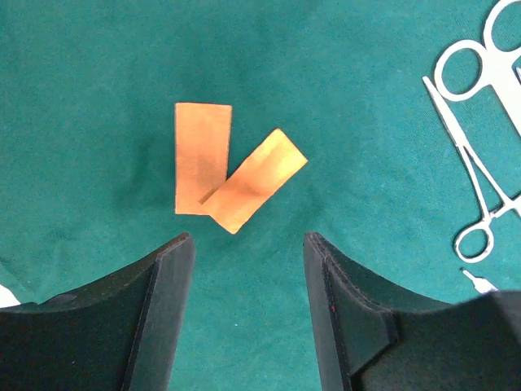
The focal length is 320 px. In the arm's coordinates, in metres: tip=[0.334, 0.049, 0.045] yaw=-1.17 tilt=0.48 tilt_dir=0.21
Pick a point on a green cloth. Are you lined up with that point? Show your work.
Green cloth: pixel (96, 71)
Spot straight below the gripper: (245, 216)
Gap right in the image ≈ -0.061 m
Gap up in the image ≈ 0.073 m
Image right, in the arm's axes = (cos(yaw), sin(yaw)) = (cos(-1.17), sin(-1.17)) = (0.390, -0.921)
Image up, in the arm's axes = (-sin(yaw), cos(yaw)) = (0.921, 0.390)
Move = gap right * image right + gap up * image up = -0.061 * (0.390, -0.921) + 0.073 * (0.921, 0.390) = (0.043, 0.085) m
New position = tip + move = (0.334, 0.049) + (0.043, 0.085) = (0.377, 0.134) m
Length of the move = sqrt(0.043^2 + 0.085^2) = 0.095 m
Lined up (within 0.02 m)? 0.095 >= 0.02, so no
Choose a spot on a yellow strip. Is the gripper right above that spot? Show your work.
Yellow strip: pixel (275, 160)
Spot straight below the gripper: (245, 216)
Gap right in the image ≈ 0.016 m
Gap up in the image ≈ 0.030 m
Image right, in the arm's axes = (cos(yaw), sin(yaw)) = (cos(-1.17), sin(-1.17)) = (0.390, -0.921)
Image up, in the arm's axes = (-sin(yaw), cos(yaw)) = (0.921, 0.390)
Move = gap right * image right + gap up * image up = 0.016 * (0.390, -0.921) + 0.030 * (0.921, 0.390) = (0.034, -0.003) m
New position = tip + move = (0.334, 0.049) + (0.034, -0.003) = (0.368, 0.046) m
Length of the move = sqrt(0.034^2 + (-0.003)^2) = 0.034 m
Lined up (within 0.02 m)? 0.034 >= 0.02, so no
